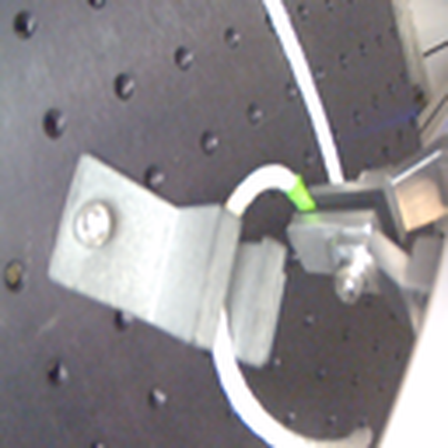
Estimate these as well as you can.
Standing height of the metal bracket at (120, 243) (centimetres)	2.9
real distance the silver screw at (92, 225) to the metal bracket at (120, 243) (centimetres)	1.2
